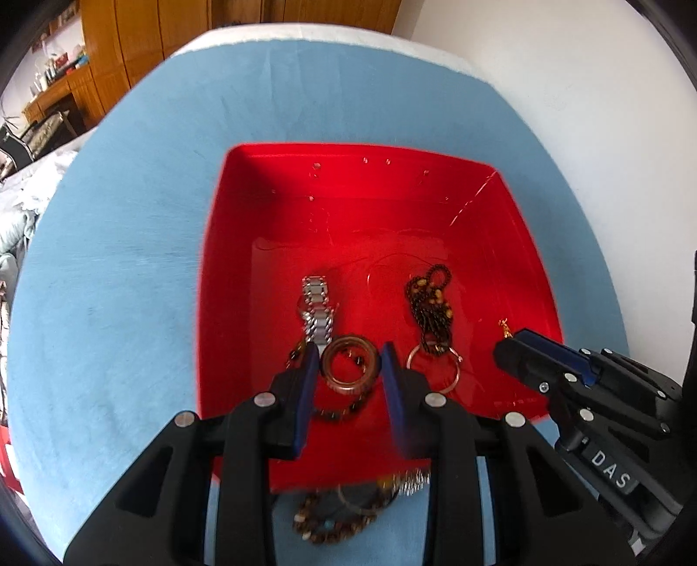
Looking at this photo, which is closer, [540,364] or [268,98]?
[540,364]

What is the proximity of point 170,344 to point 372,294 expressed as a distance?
16.5cm

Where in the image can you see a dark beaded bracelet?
(336, 412)

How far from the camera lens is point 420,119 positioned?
1.130ft

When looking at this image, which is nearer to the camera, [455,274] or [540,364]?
[540,364]

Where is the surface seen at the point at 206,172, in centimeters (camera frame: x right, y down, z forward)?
(-15.1, -12.4, 23.4)

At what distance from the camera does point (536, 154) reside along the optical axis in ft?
1.34

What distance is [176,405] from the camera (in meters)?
0.15

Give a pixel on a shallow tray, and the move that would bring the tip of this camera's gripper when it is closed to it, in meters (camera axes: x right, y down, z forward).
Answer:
[227, 244], offset (-0.081, -0.065, 0.033)

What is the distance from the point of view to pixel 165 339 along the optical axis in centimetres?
16.8

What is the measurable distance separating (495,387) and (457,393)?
0.133ft

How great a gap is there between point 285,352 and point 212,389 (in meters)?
0.07

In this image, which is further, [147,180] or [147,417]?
[147,180]

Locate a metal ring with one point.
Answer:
(455, 381)

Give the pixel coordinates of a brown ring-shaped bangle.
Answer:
[351, 368]

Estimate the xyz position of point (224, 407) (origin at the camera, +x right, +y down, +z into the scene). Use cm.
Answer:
(-7.2, 6.7, 13.1)

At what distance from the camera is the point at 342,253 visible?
22.3 centimetres

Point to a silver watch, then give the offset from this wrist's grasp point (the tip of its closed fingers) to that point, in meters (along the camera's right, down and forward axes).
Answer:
(317, 307), offset (-0.023, -0.023, 0.055)

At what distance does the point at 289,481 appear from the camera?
0.350ft

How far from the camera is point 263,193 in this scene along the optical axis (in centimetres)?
21.7

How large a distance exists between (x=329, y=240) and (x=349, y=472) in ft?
0.57

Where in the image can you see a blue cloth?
(109, 261)

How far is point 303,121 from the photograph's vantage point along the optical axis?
291 mm
